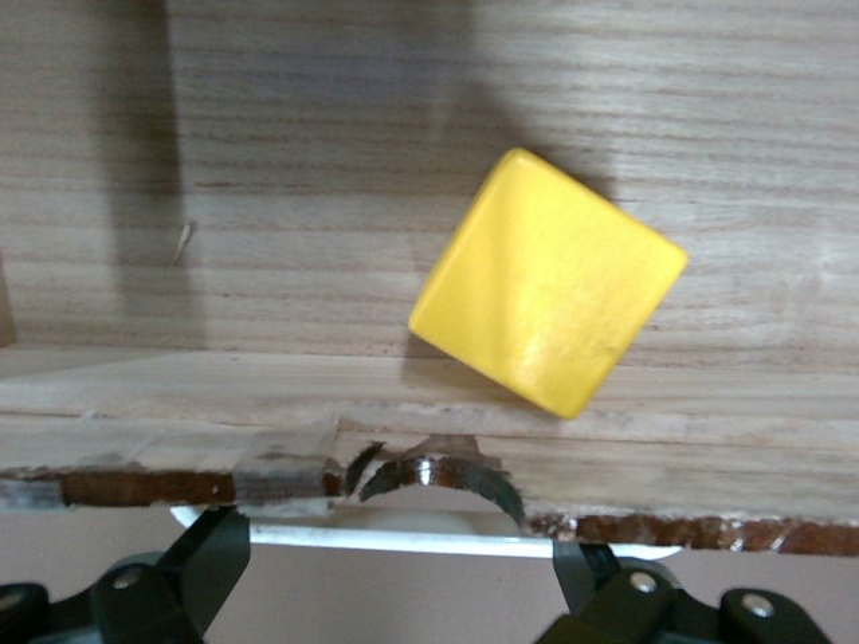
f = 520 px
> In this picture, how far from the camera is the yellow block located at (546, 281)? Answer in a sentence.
I'd say 121 mm.
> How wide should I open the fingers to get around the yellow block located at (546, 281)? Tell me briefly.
About 49 mm, judging by the image.
